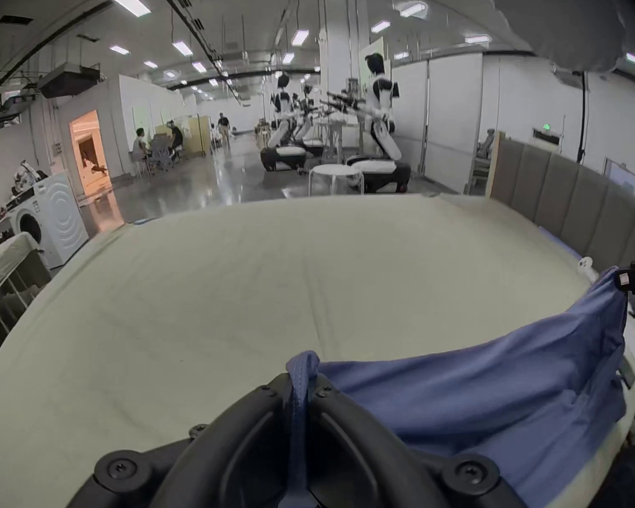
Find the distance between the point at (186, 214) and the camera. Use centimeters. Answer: about 85 centimeters
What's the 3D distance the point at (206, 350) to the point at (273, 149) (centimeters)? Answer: about 372 centimeters
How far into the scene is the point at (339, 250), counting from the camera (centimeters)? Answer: about 57 centimeters
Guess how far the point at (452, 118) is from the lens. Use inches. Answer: about 95 inches
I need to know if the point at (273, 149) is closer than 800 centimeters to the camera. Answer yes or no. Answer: yes
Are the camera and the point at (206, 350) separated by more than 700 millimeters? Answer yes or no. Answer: no
